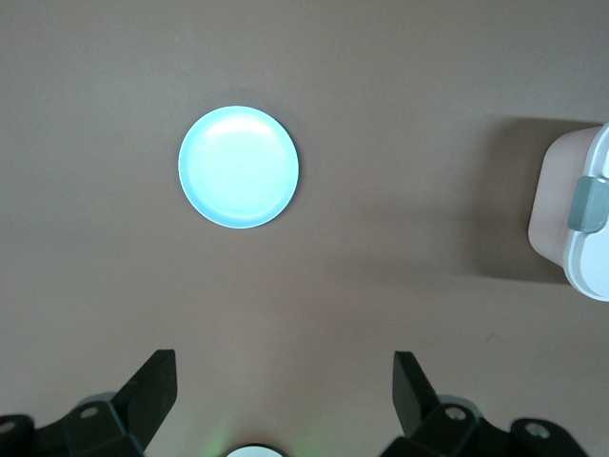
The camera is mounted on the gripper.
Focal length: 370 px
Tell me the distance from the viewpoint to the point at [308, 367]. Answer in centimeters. 65.5 cm
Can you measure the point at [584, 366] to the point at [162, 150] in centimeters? 80.3 cm
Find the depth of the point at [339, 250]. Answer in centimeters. 60.8 cm
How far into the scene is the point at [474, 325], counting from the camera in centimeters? 63.0 cm
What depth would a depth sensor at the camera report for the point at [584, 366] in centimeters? 63.9 cm
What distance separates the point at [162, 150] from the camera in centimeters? 58.1 cm
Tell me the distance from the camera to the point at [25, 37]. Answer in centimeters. 55.0 cm
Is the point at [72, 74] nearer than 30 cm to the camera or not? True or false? false
